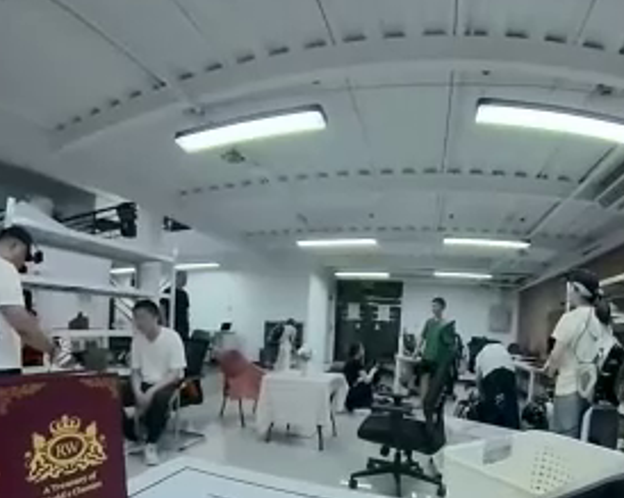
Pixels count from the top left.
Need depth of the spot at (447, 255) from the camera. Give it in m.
About 4.93 m from the camera.
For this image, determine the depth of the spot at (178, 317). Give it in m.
Estimated at 3.99 m.
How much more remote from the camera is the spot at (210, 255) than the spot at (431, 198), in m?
1.57 m farther.
